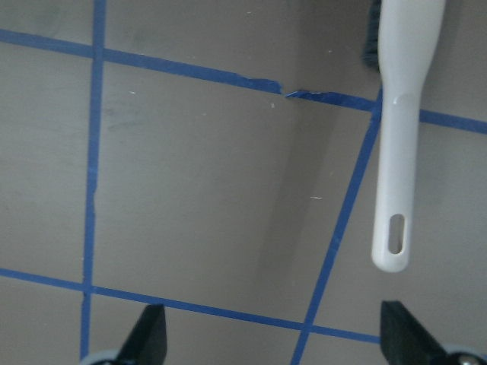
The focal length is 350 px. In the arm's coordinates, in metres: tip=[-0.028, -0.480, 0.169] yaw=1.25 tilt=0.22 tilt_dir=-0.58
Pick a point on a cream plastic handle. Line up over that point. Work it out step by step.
Cream plastic handle: pixel (409, 24)
Where the gripper would land: (268, 189)
Error right in the picture ≈ 0.089 m
Error up in the picture ≈ 0.132 m
Picture right, in the arm's axes = (cos(yaw), sin(yaw)) = (cos(1.25), sin(1.25)) = (0.315, 0.949)
Picture up, in the arm's axes = (-sin(yaw), cos(yaw)) = (-0.949, 0.315)
Move = error right × picture right + error up × picture up = 0.089 × (0.315, 0.949) + 0.132 × (-0.949, 0.315) = (-0.097, 0.126) m
Target = tip + move = (-0.028, -0.480) + (-0.097, 0.126) = (-0.125, -0.354) m
Distance to move = √((-0.097)² + 0.126²) = 0.159 m
Lined up to begin with (within 0.02 m)? 0.159 ≥ 0.02, so no
